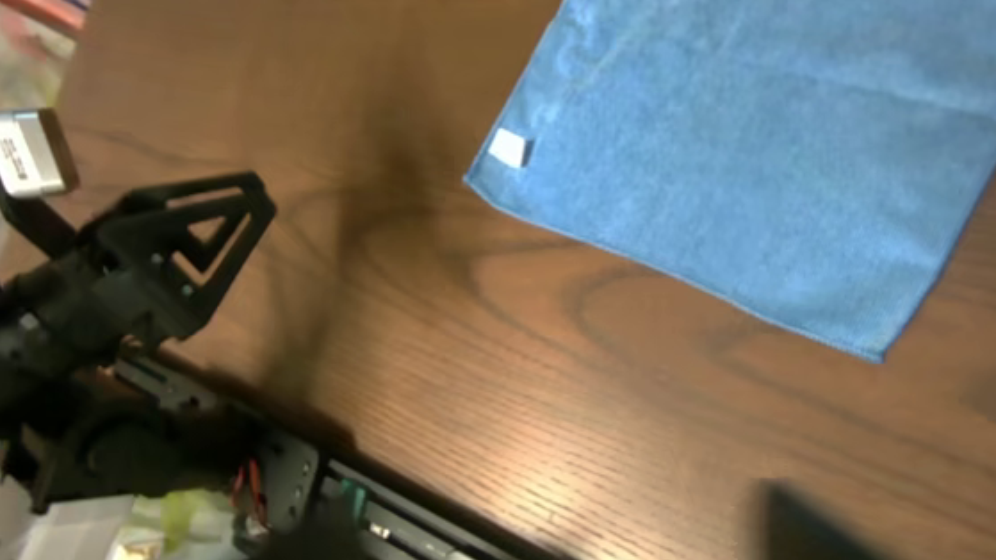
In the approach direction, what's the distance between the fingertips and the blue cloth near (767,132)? 11.7 in
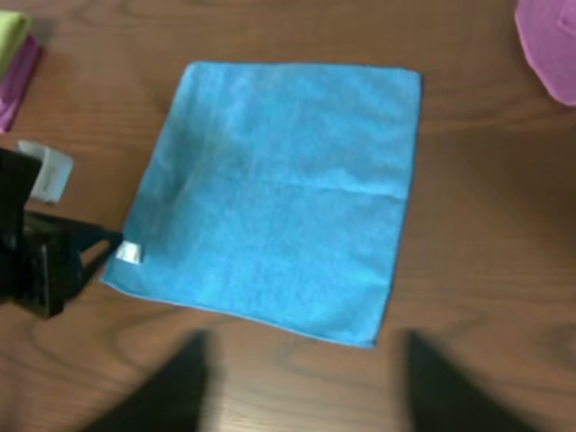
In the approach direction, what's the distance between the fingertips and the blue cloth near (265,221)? 11.7 in
